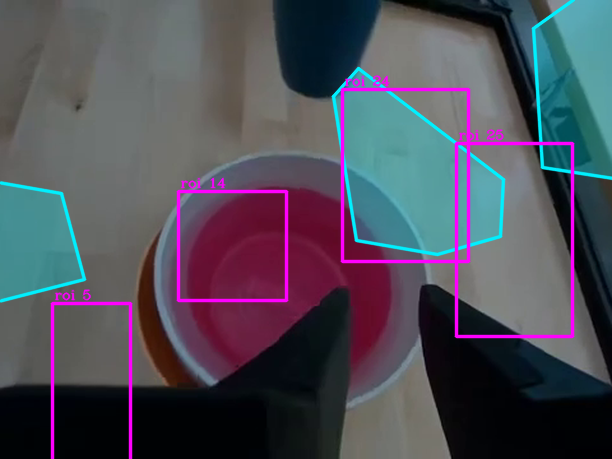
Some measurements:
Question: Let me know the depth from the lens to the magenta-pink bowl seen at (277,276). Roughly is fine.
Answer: 29 centimeters

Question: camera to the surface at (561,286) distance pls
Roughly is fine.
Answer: 39 centimeters

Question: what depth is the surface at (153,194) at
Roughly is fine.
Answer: 34 centimeters

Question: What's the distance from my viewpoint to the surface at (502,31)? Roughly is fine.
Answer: 56 centimeters

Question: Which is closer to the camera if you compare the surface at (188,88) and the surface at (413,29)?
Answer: the surface at (188,88)

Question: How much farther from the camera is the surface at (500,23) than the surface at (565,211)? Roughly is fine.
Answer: 14 centimeters

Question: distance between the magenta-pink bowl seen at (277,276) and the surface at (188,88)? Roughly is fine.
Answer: 22 centimeters

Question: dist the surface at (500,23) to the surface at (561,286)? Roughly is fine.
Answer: 39 centimeters

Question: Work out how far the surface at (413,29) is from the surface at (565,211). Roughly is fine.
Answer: 30 centimeters

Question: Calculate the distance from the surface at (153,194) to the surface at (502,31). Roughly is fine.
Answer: 52 centimeters

